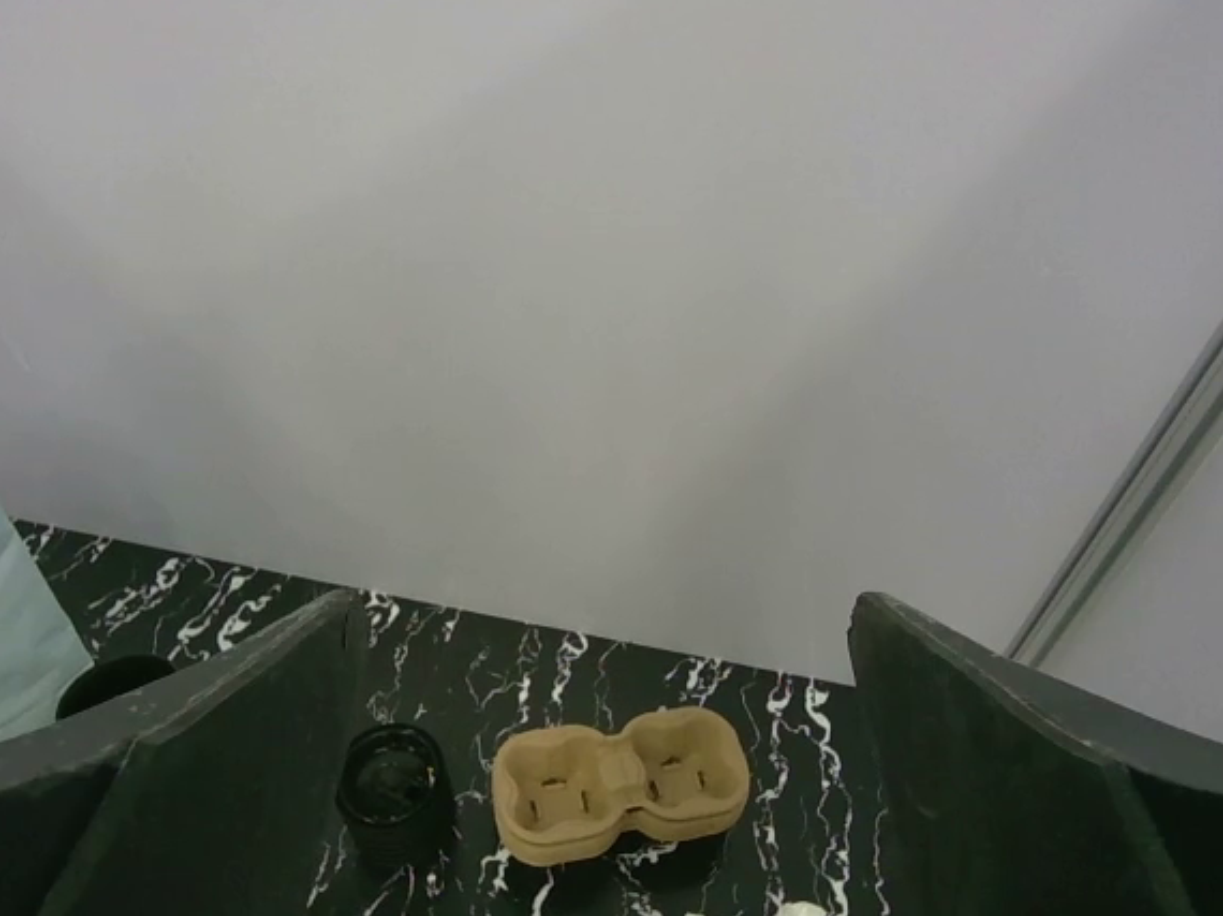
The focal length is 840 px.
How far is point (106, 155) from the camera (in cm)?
61.5
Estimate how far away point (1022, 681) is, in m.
0.099
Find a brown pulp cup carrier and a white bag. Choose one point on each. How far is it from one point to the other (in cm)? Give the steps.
Brown pulp cup carrier: pixel (672, 777), depth ≈ 75.4 cm
White bag: pixel (3, 651), depth ≈ 67.1 cm
Offset across the image ≈ 56.0 cm
Depth offset = 75.4 - 67.1 = 8.3 cm
Distance = √(offset across the image² + depth offset²) = √(56.0² + 8.3²) = 56.6 cm
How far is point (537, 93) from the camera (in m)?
0.532
